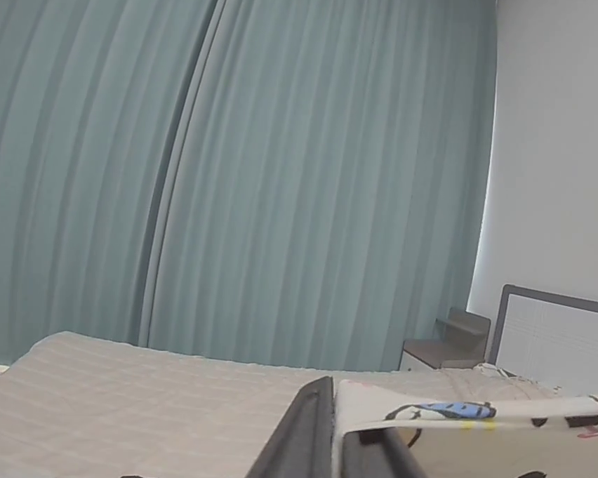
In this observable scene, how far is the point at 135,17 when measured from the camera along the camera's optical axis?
58.91 inches

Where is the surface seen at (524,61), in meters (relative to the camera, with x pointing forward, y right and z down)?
(1.728, 1.319, -1.027)

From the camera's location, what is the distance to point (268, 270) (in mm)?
1738

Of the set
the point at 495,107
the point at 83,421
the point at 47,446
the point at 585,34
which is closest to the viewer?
the point at 47,446

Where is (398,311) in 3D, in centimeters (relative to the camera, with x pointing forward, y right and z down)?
(193.1, 53.5, 40.5)

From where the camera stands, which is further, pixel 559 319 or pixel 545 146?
pixel 545 146

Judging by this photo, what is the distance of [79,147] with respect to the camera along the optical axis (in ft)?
4.942

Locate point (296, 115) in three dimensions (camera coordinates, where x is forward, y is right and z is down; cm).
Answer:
(171.8, -1.8, -60.3)

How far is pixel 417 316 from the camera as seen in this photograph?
196.9 centimetres

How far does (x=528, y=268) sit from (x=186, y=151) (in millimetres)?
1734

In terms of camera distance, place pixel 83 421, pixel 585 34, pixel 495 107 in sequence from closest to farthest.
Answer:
pixel 83 421
pixel 585 34
pixel 495 107

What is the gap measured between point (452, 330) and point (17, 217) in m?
2.301

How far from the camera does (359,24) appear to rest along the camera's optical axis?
1.761m

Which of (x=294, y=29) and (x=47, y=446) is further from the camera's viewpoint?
(x=294, y=29)

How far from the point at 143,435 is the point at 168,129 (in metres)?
1.260

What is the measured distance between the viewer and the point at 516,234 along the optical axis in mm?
1710

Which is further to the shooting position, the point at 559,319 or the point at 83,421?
the point at 559,319

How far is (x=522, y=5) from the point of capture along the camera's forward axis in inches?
68.44

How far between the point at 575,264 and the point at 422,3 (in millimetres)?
1710

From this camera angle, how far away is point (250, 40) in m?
1.634

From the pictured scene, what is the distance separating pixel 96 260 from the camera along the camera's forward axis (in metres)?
1.560

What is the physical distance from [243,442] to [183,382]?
0.348 metres

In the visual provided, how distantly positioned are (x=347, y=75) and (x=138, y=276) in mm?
1427
